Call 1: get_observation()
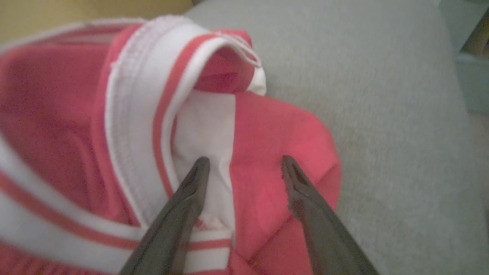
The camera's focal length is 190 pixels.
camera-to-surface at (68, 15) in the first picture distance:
0.36 m
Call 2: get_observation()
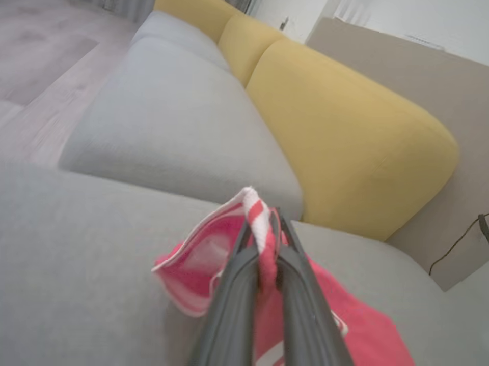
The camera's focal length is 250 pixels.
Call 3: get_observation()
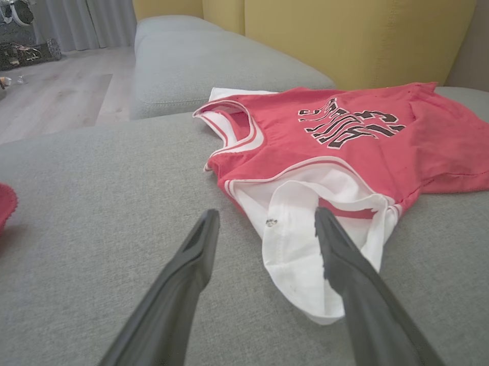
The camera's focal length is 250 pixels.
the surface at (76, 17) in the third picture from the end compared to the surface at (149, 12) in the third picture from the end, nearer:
the surface at (76, 17) in the third picture from the end
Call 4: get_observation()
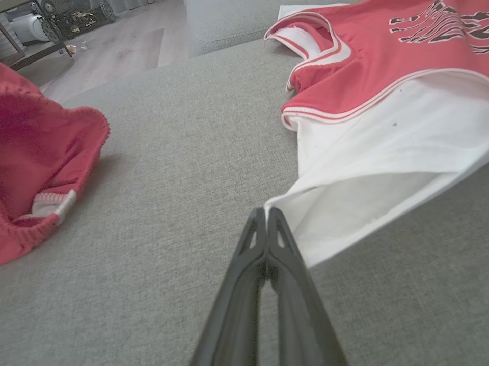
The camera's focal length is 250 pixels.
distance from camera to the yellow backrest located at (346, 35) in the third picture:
0.69 m
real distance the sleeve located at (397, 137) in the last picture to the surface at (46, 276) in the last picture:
0.22 m
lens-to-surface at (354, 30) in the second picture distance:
1.27 m
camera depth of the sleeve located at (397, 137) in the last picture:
0.13 m
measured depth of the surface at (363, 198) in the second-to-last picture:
0.19 m
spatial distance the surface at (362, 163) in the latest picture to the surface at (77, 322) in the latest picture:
0.17 m
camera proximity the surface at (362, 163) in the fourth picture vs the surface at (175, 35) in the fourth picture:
the surface at (362, 163) in the fourth picture
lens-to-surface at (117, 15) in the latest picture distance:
2.84 m
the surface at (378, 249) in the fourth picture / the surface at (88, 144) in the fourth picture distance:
0.21 m
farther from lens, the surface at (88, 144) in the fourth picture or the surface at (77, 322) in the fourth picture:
the surface at (88, 144) in the fourth picture
